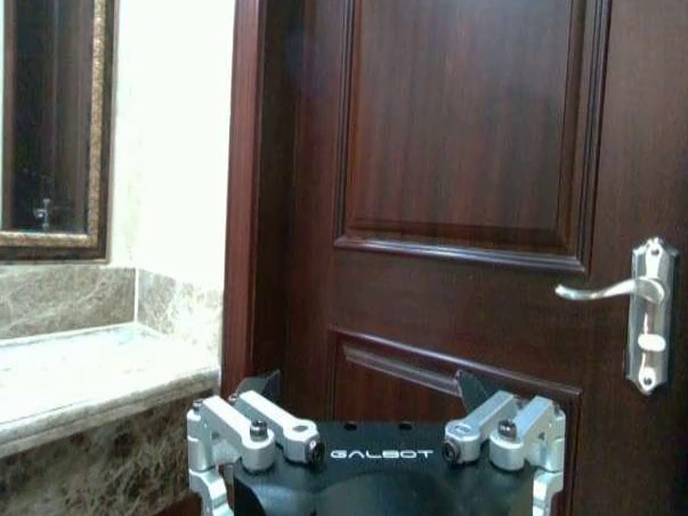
The surface at (212, 435) lies at roughly 15.2 centimetres from the camera.
The distance from the camera to the surface at (137, 96) exceeds that to the surface at (71, 440) by 40.4 centimetres.
The surface at (490, 230) appears at a camera distance of 58.2 centimetres.
In the real scene, the surface at (137, 96) and the surface at (353, 201) are separated by 66.6 centimetres, point to point.
The camera is separated from the surface at (353, 201) by 73.4 centimetres.
The surface at (533, 97) lies at roughly 54.4 centimetres from the camera.
The distance from the camera to the surface at (235, 58) comes out to 74.7 centimetres.
Straight-line distance, the surface at (71, 440) to the surface at (533, 97): 81.3 centimetres.
